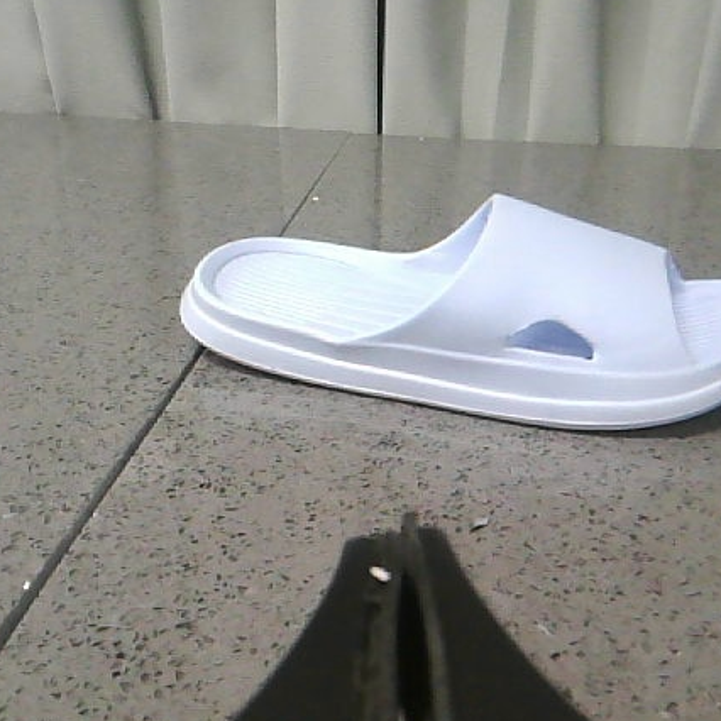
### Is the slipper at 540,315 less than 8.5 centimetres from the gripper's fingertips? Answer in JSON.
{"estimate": false}

